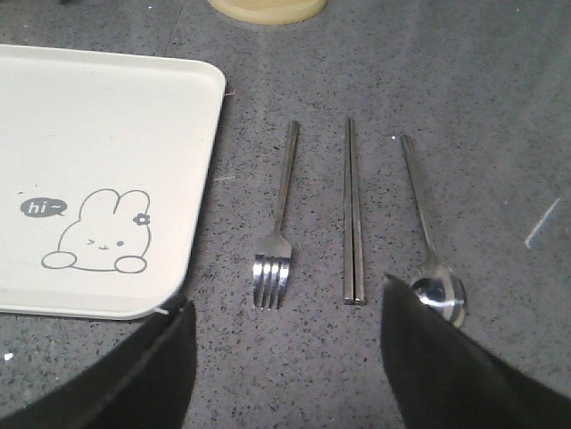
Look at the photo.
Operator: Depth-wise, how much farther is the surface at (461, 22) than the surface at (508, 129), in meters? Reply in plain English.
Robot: Depth difference is 0.12 m.
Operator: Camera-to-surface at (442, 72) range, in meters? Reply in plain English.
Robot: It's about 0.46 m away.
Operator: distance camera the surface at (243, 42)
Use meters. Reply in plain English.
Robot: Around 0.47 m.
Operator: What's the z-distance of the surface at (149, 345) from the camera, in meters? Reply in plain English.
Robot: About 0.09 m from the camera.
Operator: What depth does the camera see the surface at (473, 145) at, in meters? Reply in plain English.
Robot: Depth: 0.39 m.
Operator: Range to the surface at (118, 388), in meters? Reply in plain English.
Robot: The depth is 0.07 m.
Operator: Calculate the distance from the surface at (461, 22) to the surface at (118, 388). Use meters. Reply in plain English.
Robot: 0.57 m
